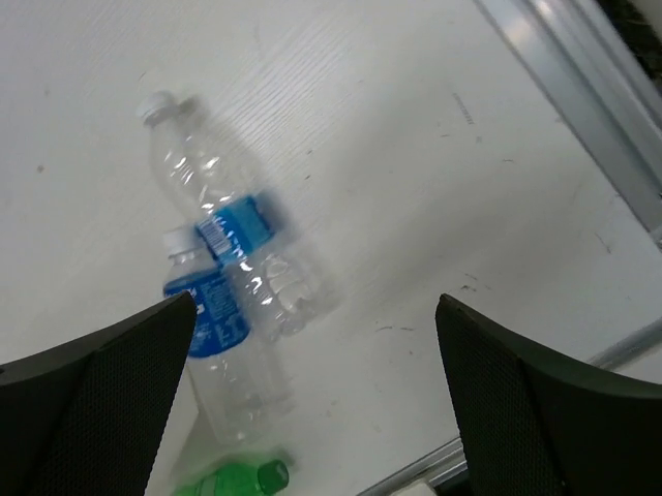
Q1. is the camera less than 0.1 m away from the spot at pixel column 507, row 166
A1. no

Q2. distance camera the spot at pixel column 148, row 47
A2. 0.344 m

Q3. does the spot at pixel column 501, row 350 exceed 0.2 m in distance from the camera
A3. no

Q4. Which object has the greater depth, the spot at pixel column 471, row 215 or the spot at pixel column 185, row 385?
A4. the spot at pixel column 185, row 385

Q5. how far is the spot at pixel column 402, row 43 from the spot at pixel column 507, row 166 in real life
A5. 0.132 m

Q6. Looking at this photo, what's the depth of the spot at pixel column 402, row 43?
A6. 0.320 m

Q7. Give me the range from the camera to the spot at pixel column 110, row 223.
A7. 0.396 m

